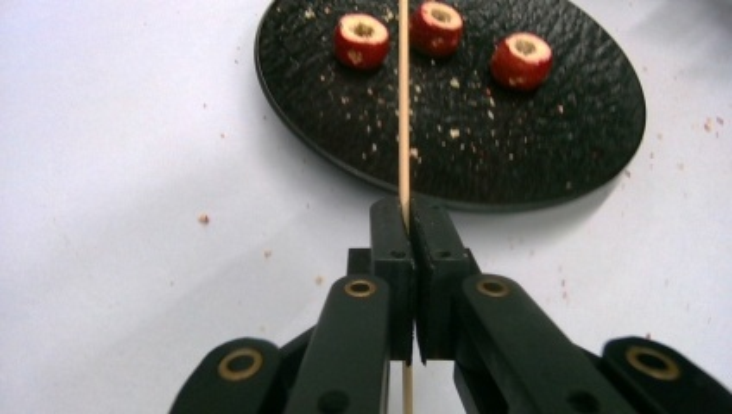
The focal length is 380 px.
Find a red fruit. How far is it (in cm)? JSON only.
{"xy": [522, 56], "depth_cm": 19.5}
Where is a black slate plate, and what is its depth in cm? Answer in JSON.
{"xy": [515, 150], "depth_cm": 18.2}
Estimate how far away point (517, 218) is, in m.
0.175
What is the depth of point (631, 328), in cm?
15.1
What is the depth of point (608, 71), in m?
0.212
